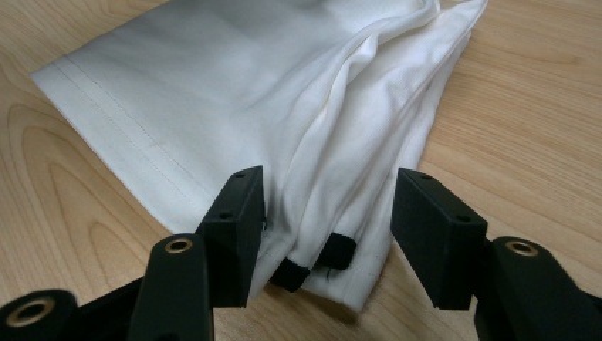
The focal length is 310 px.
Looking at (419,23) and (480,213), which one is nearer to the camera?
(480,213)

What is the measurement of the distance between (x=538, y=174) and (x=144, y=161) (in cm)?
16.7

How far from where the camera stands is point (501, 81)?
6.25 inches

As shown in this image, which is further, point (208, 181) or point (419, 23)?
point (419, 23)

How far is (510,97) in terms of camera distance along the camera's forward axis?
152 millimetres

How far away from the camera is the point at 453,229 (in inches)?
2.55

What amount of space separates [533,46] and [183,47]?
0.202 m

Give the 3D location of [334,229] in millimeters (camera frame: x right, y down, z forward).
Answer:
(10, 18, 95)

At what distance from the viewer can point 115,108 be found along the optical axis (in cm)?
16.1

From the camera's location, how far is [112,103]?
6.41 inches

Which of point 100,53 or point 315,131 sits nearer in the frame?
point 315,131

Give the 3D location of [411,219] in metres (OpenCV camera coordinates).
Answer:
(0.030, 0.013, 0.083)

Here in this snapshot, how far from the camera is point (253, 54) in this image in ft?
0.575

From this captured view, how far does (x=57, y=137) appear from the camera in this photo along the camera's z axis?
0.166 metres

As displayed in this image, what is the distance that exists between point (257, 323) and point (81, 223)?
90mm

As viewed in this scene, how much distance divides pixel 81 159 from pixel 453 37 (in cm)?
19.9

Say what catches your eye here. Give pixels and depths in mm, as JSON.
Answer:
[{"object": "cloth", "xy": [213, 91], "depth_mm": 165}]

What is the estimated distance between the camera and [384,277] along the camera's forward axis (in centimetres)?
10.3
